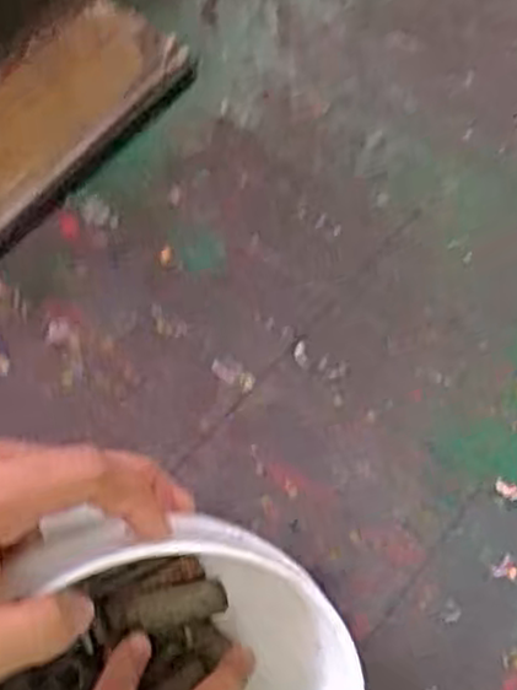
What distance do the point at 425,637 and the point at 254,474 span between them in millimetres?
158

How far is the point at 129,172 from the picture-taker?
0.759 meters

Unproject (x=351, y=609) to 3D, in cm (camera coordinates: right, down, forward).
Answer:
(6.1, 17.2, 56.7)

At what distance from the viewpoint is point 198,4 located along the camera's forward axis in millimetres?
862

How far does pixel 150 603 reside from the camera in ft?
1.589

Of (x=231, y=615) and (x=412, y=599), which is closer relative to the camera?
(x=231, y=615)

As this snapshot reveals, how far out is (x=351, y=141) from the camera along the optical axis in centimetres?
77.1

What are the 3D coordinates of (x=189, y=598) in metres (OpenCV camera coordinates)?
(-0.038, 0.142, 0.487)

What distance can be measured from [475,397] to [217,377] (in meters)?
0.190

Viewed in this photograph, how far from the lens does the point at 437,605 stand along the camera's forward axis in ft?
1.887

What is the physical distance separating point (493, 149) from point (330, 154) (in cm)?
13.8

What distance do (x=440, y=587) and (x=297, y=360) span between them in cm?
19.4

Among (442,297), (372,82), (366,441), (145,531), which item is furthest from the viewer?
(372,82)

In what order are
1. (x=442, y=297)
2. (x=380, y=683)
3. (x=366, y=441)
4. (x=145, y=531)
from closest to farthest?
(x=145, y=531) → (x=380, y=683) → (x=366, y=441) → (x=442, y=297)

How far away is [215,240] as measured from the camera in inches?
28.03

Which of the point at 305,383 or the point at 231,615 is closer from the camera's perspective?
the point at 231,615

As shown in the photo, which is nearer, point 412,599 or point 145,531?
point 145,531

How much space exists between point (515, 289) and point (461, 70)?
0.714 ft

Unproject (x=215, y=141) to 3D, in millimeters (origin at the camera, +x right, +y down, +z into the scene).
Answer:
(-36, -166, 774)

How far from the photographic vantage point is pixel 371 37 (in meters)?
0.841

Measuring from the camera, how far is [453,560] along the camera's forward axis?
59.0 centimetres

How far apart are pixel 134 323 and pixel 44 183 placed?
141 mm

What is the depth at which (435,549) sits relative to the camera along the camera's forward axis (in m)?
0.594
